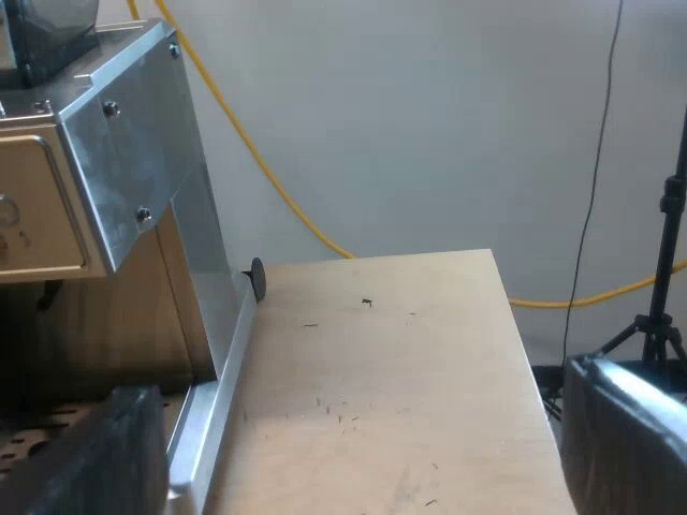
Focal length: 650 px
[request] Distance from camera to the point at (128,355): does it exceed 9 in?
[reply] yes
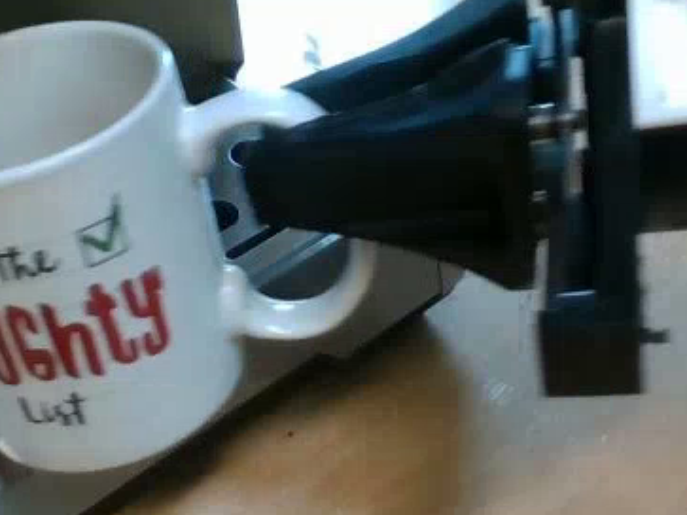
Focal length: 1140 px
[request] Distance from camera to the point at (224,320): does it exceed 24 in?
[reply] no
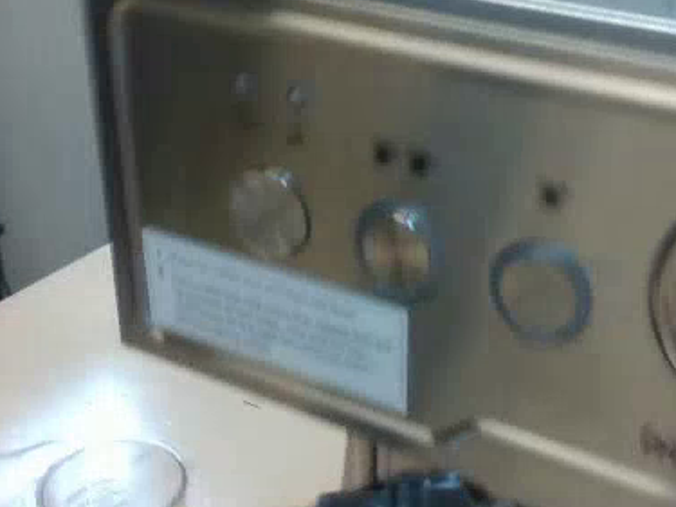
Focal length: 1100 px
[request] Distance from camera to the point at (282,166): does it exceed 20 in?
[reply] no
